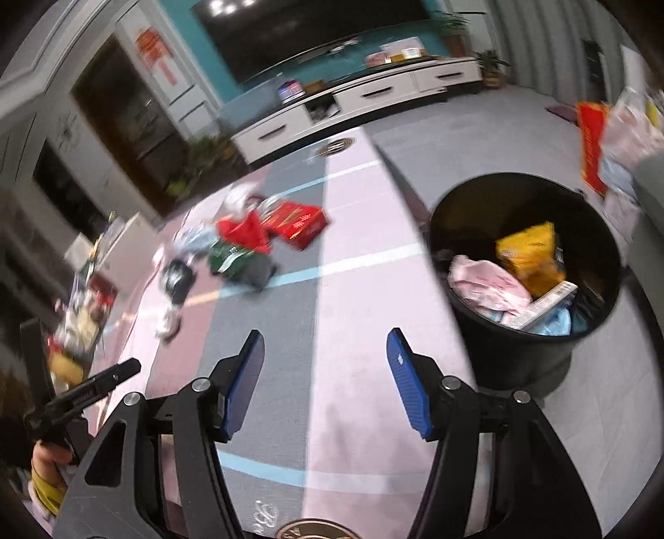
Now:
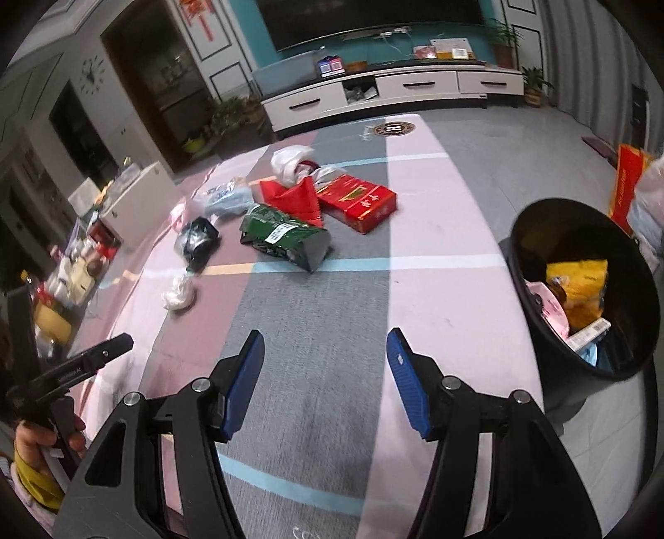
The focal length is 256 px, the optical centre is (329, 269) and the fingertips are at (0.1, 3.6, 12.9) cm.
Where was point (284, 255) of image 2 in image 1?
[239, 279]
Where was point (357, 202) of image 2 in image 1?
[291, 225]
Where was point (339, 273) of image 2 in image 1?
[281, 286]
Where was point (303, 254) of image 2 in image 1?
[252, 276]
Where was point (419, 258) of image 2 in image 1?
[344, 261]
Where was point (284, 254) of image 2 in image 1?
[238, 278]
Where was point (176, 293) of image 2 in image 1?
[162, 324]
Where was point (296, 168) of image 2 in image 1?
[245, 204]
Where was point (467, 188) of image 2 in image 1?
[395, 189]
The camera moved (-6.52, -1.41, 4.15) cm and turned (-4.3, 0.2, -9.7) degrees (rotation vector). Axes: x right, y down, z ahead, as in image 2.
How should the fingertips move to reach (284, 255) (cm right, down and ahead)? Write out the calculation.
In image 1: (239, 279)
Lens distortion: too large to triangulate
Depth by eye ≈ 26.3 cm
Right of the camera = (x − centre x) × depth ÷ focal length = (284 − 329) × 26.3 ÷ 256 = -4.6 cm
Down from the camera = (y − centre y) × depth ÷ focal length = (255 − 269) × 26.3 ÷ 256 = -1.4 cm
From the fingertips = (right, down, depth) − fingertips = (-4.6, -1.4, 26.3) − (0.1, 3.6, 12.9) = (-4.7, -5.0, 13.4) cm
Between the fingers? no
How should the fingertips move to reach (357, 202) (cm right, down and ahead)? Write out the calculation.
In image 1: (291, 225)
Lens distortion: small
Corrected for the turn = (291, 225) rotated by (4.3, -0.2, 9.7) degrees = (299, 199)
Parallax in x = 299 − 357 = -58 px
Pixels from centre = 299 − 329 = -30 px
Depth = (focal length × move right − pixels from centre × move ahead) ÷ parallax = (256 × (-6.52) − (-30) × 4.15) ÷ (-58) = (-1669.12 − (-124.5)) ÷ (-58) = -1544.62 ÷ (-58) = 26.6 cm
Right of the camera ≈ 3.1 cm
Down from the camera ≈ -7.1 cm
From the fingertips = (right, down, depth) − fingertips = (3.1, -7.1, 26.6) − (0.1, 3.6, 12.9) = (3.0, -10.7, 13.7) cm
Between the fingers? no
